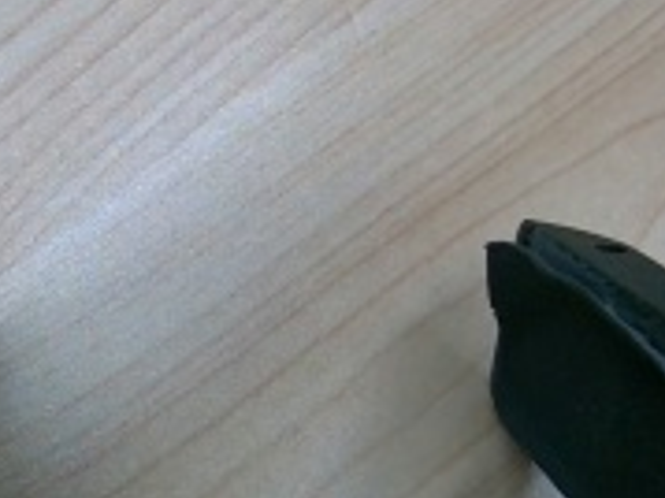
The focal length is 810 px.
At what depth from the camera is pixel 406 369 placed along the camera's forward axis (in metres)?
0.107

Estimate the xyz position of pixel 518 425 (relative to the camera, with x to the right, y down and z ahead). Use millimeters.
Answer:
(22, 21, 102)

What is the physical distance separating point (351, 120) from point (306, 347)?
0.038m

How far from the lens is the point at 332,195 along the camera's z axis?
11.8 cm

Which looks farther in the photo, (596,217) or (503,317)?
(596,217)

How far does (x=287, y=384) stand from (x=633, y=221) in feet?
0.185

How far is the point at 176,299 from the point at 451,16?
2.66 inches

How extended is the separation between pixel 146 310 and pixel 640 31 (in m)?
0.093

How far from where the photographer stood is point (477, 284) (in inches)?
4.53

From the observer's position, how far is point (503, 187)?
0.406 feet

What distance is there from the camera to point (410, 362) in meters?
0.107

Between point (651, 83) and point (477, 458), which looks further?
point (651, 83)

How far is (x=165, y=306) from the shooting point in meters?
0.104

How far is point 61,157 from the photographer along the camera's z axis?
0.368ft

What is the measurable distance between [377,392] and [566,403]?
26mm

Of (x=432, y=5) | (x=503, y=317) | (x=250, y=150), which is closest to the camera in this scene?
(x=503, y=317)

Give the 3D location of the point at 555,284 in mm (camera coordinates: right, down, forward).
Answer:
(22, 4, 86)

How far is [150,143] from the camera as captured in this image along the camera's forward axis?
0.381ft

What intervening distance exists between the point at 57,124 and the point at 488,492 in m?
0.077

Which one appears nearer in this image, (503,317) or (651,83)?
(503,317)

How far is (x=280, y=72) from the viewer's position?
0.416 feet

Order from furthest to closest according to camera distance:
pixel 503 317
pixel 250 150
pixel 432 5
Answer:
pixel 432 5
pixel 250 150
pixel 503 317

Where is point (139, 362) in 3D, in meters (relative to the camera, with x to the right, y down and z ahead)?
(-0.025, 0.014, 0.100)
